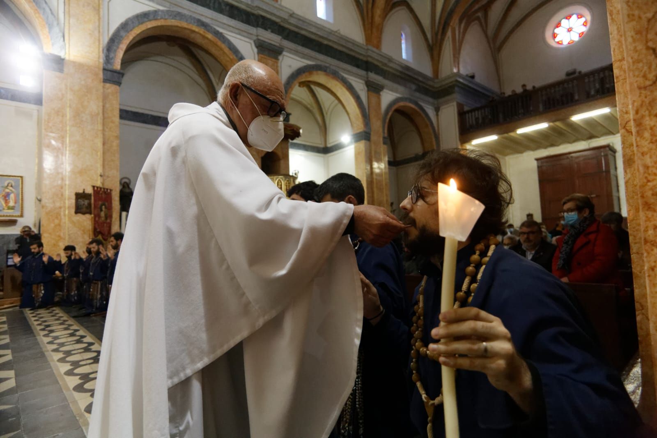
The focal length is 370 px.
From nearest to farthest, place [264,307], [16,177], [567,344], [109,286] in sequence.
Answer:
1. [567,344]
2. [264,307]
3. [109,286]
4. [16,177]

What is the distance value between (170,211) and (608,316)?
130 inches

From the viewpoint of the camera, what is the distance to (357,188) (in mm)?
2305

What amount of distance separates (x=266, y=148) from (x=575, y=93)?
44.4 ft

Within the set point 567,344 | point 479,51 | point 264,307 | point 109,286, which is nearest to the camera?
point 567,344

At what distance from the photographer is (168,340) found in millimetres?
1263

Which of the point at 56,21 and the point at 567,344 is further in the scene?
the point at 56,21

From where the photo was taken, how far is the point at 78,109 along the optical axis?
24.3 ft

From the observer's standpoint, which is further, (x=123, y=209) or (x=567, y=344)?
(x=123, y=209)

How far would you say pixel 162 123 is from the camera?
499 inches

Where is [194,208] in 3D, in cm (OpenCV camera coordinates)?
(-49, -4, 137)

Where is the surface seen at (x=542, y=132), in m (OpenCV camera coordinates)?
(7.85, -3.16, 13.73)

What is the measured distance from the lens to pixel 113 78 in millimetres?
7875

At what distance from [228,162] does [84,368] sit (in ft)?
12.8

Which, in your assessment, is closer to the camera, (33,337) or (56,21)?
(33,337)

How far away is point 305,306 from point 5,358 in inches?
196

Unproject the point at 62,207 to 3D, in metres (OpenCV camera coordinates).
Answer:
(-5.14, -0.23, 7.23)

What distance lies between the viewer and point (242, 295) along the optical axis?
1.29 meters

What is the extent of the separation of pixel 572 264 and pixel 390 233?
351 cm

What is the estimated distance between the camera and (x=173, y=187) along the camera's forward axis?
1.37m

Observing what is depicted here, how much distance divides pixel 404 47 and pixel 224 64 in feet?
25.7

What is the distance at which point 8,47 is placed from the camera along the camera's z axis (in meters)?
10.0

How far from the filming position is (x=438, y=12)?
14.8m
